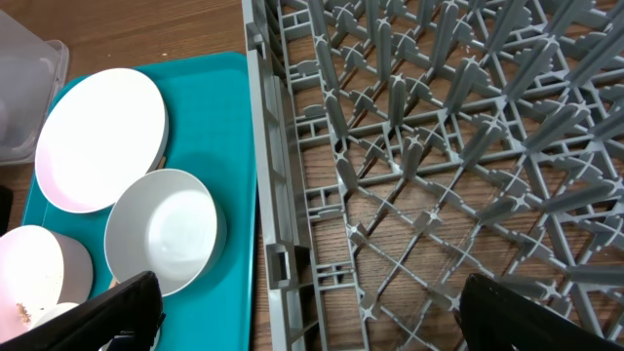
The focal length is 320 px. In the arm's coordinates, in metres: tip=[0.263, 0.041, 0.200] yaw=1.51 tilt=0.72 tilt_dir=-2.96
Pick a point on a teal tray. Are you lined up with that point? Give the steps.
Teal tray: pixel (202, 83)
Where the gripper would land if it went straight down: (356, 271)
Gap right in the image ≈ -0.184 m
Gap up in the image ≈ 0.221 m
Image right, in the arm's axes = (cos(yaw), sin(yaw)) = (cos(1.51), sin(1.51)) = (0.061, 0.998)
Image up, in the arm's axes = (-sin(yaw), cos(yaw)) = (-0.998, 0.061)
Move = gap right × image right + gap up × image up = -0.184 × (0.061, 0.998) + 0.221 × (-0.998, 0.061) = (-0.232, -0.170) m
Goal = tip + move = (0.263, 0.041) + (-0.232, -0.170) = (0.031, -0.129) m
Distance to move = √((-0.232)² + (-0.170)²) = 0.288 m
Lined up (within 0.02 m)? 0.288 ≥ 0.02, so no
